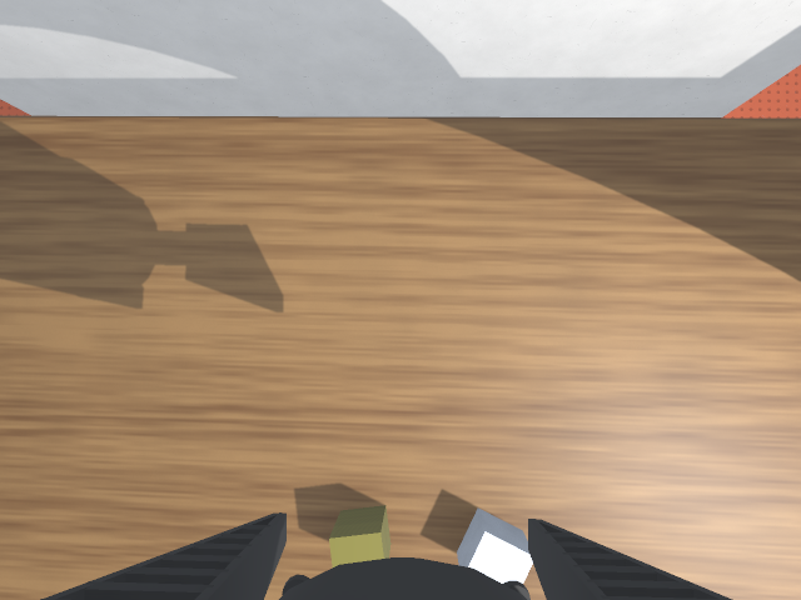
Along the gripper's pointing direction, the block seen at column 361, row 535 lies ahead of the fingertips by 10.8 cm.
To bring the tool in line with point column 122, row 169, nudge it left.
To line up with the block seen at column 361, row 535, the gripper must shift left.
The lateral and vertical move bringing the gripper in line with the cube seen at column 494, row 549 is 4.7 cm to the right and 6.7 cm down.
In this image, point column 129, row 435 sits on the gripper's left.
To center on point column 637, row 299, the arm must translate right.
